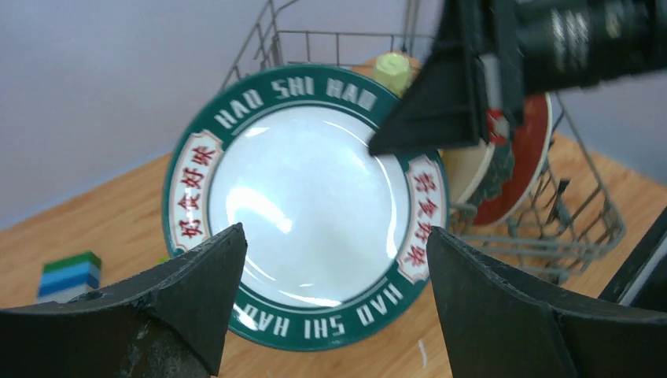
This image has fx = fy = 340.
(1) Left or right of the claw is the plate at x=274, y=169?
Solution: left
(2) Estimate depth: the plate at x=274, y=169. (Unit: mm) Digits only.
Solution: 255
